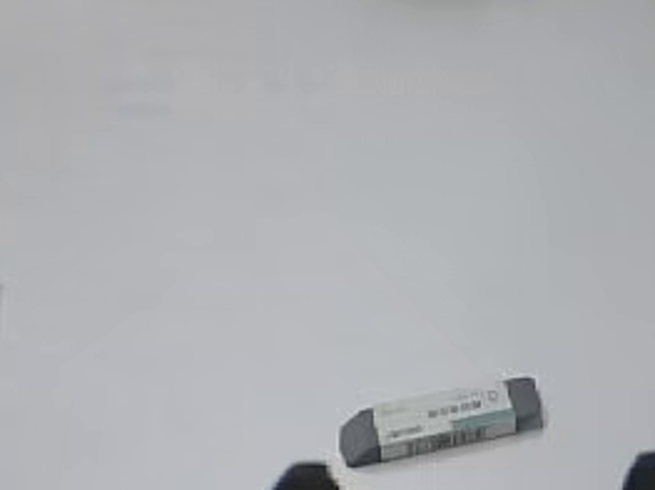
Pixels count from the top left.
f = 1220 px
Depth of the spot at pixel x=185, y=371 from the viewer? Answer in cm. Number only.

41.0

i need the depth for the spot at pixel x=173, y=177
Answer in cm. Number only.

46.5

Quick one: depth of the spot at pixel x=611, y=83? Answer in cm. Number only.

47.8

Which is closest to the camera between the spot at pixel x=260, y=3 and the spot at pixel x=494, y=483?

spot at pixel x=494, y=483

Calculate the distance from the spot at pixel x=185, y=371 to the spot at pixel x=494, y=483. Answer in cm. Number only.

10.9

